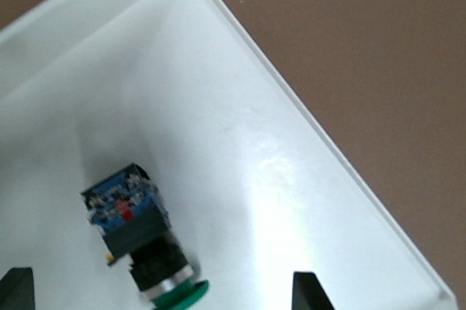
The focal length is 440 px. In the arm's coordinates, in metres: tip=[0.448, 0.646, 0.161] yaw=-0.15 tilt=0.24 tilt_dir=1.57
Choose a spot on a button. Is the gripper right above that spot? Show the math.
Button: pixel (139, 241)
Going straight down, the gripper lands at: (179, 250)
Gap right in the picture ≈ -0.020 m
Gap up in the picture ≈ 0.006 m
Picture right, in the arm's axes = (cos(yaw), sin(yaw)) = (cos(-0.15), sin(-0.15)) = (0.989, -0.149)
Picture up, in the arm's axes = (-sin(yaw), cos(yaw)) = (0.149, 0.989)
Move = gap right · picture right + gap up · picture up = -0.020 · (0.989, -0.149) + 0.006 · (0.149, 0.989) = (-0.019, 0.009) m
New position = tip + move = (0.448, 0.646) + (-0.019, 0.009) = (0.429, 0.655) m
Length of the move = √((-0.019)² + 0.009²) = 0.021 m
Lined up (within 0.02 m)? 0.021 ≥ 0.02, so no
